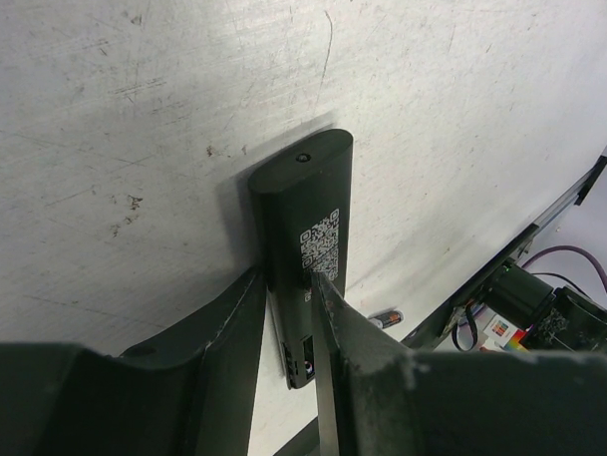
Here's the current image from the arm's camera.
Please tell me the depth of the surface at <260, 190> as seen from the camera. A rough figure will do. approx. 11 centimetres
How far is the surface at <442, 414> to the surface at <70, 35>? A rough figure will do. approx. 8 centimetres
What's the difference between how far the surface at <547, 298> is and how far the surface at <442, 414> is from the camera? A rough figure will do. approx. 40 centimetres
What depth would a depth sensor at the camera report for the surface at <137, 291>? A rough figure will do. approx. 11 centimetres
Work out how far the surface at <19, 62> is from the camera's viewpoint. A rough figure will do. approx. 7 centimetres
